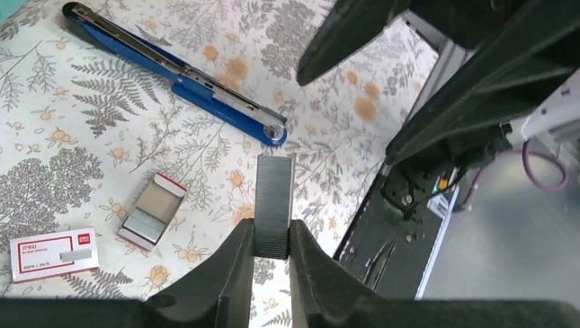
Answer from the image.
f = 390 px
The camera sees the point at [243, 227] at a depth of 12.5 cm.
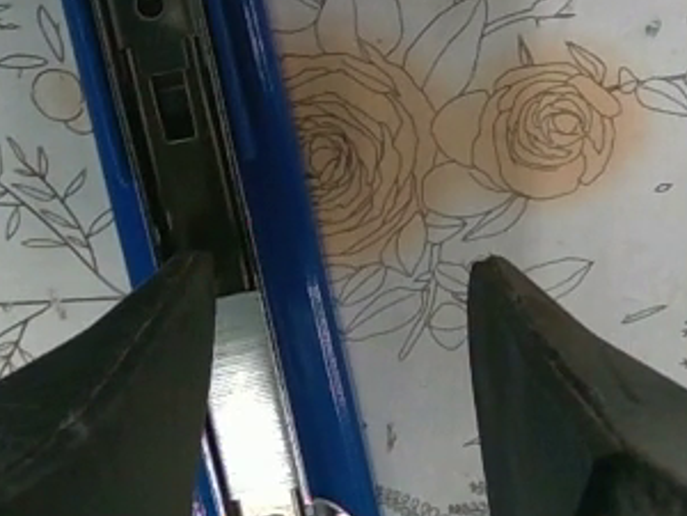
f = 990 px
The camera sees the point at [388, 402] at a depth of 19.9 cm.
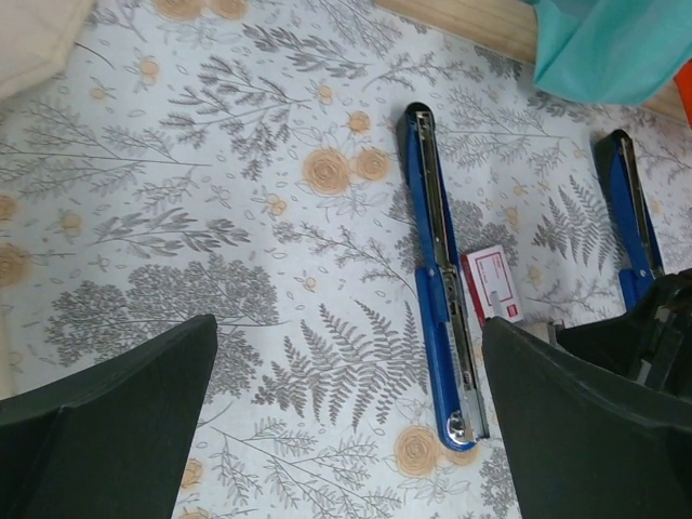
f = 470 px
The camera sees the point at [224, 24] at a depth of 38.2 cm.
